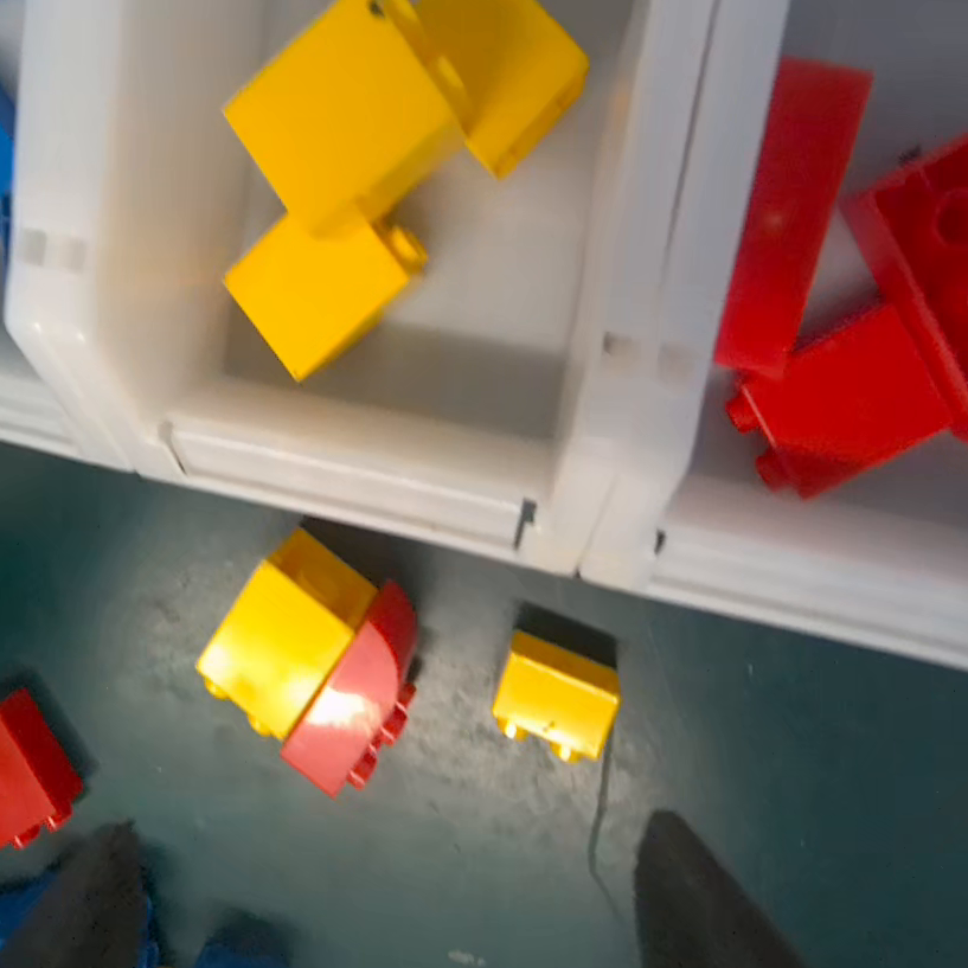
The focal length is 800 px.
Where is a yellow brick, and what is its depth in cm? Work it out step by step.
Pixel: (313, 283)
Endpoints: (258, 331), (383, 224)
Size in pixels = √((383 − 258)² + (331 − 224)²) = 165 px
Real size ≈ 4.0 cm
Distance = focal length × real size ÷ size in pixels = 800 × 4.0 ÷ 165 = 19.4 cm
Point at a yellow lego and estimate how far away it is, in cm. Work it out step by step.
Pixel: (282, 639)
Endpoints: (236, 601), (333, 665)
Size in pixels = √((333 − 236)² + (665 − 601)²) = 116 px
Real size ≈ 3.1 cm
Distance = focal length × real size ÷ size in pixels = 800 × 3.1 ÷ 116 = 21.4 cm
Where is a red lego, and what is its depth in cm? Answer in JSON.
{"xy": [961, 230], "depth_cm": 18.1}
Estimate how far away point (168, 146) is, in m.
0.187
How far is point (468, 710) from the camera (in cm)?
24.4
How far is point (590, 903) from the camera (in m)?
0.243
